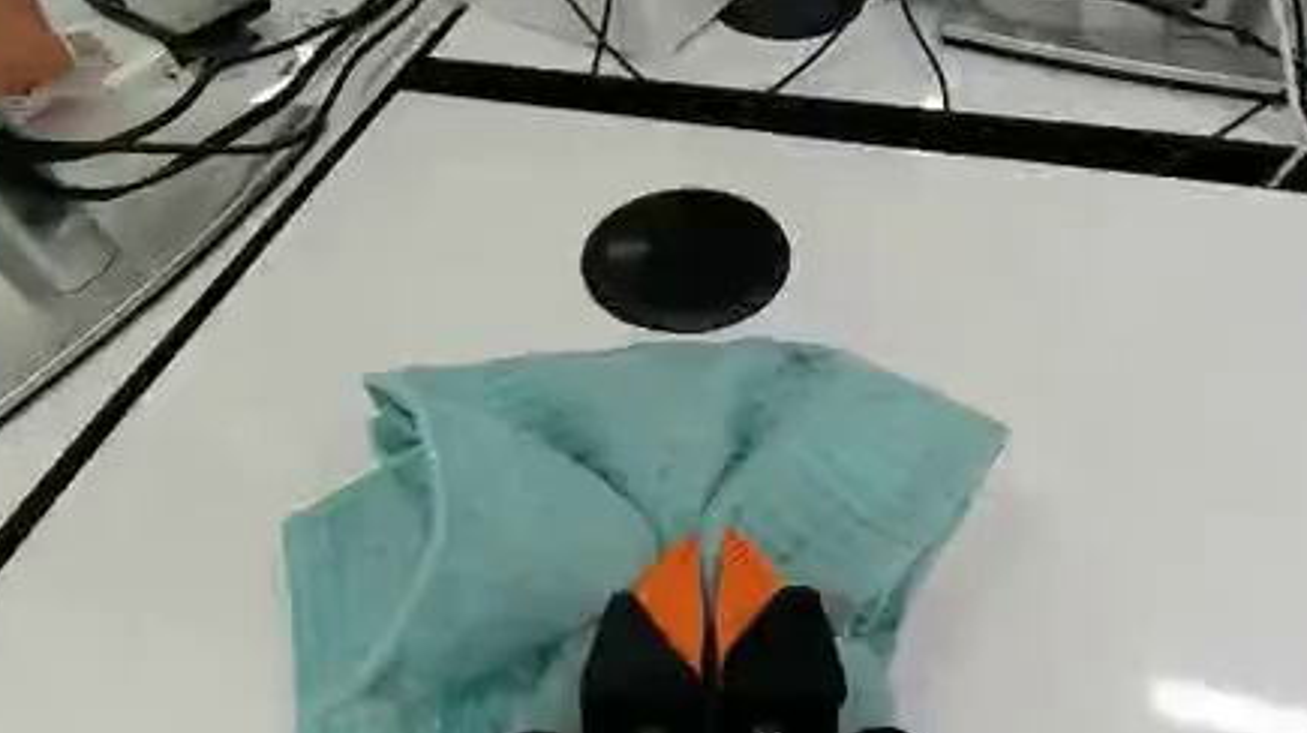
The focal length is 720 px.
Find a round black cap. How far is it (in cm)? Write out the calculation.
Location: (686, 259)
Edges: (581, 261), (788, 261)
Size in the image = 788 - 581 = 207 px
Physical size ~ 8.6 cm
Distance = focal length * physical size / size in the image = 720 * 8.6 / 207 = 29.9 cm
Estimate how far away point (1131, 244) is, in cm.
29.6
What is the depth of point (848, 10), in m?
0.393
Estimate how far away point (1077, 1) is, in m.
0.377
